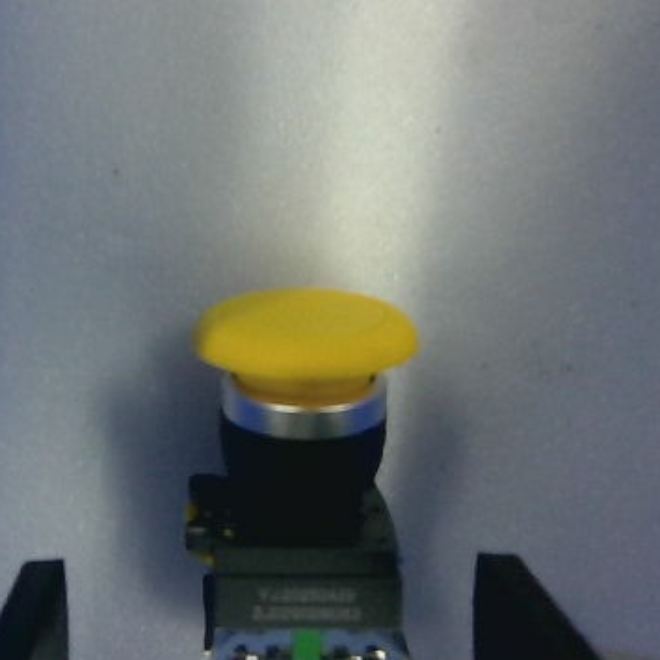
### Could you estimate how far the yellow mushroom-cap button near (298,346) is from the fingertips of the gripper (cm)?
4.9

